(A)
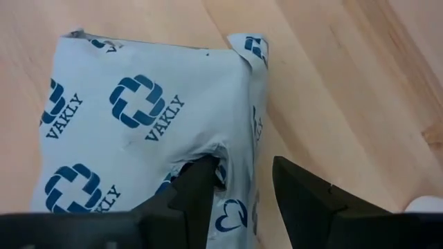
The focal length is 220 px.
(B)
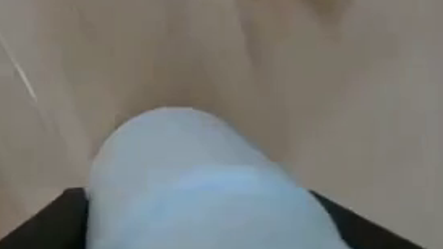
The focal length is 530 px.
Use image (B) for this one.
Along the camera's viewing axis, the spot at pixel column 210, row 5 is 125 mm out.
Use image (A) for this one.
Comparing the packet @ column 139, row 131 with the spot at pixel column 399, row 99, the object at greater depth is the spot at pixel column 399, row 99.
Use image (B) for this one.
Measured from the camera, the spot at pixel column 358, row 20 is 145 mm away.
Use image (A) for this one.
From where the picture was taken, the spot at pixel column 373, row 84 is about 156 mm away.
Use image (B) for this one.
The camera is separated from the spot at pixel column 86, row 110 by 117 mm.
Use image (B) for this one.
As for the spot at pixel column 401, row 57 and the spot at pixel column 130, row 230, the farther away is the spot at pixel column 401, row 57.
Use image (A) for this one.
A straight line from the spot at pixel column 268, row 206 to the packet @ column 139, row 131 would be 92 mm long.
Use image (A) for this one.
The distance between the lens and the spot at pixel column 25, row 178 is 131 mm.
